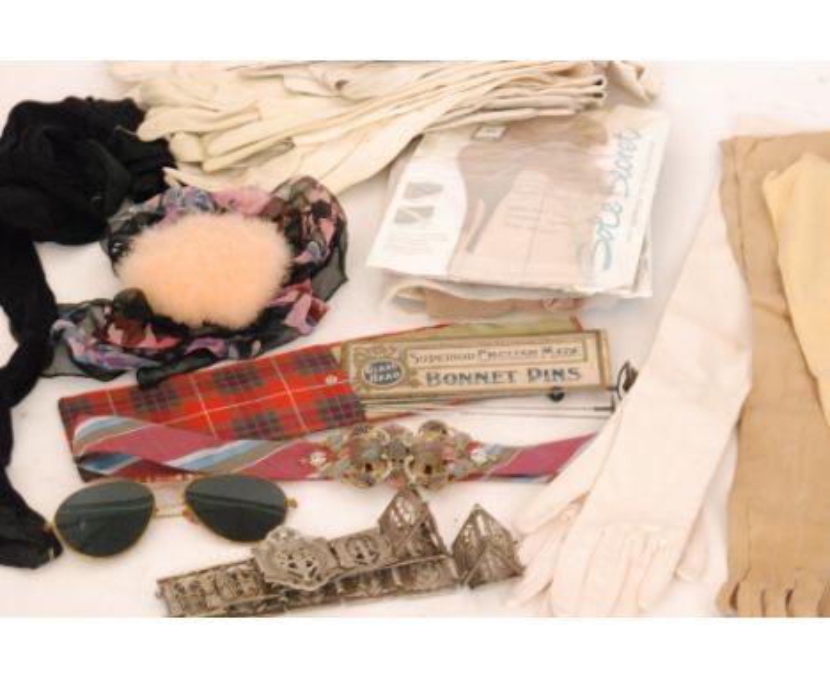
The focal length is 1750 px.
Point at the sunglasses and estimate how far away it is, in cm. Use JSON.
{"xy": [137, 506], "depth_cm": 96.8}
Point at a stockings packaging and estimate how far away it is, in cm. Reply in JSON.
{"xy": [529, 206], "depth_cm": 110.2}
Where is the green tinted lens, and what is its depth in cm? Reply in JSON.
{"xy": [236, 506], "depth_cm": 97.0}
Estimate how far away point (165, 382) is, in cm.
104.1
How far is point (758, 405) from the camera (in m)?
1.00
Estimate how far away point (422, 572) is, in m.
0.94
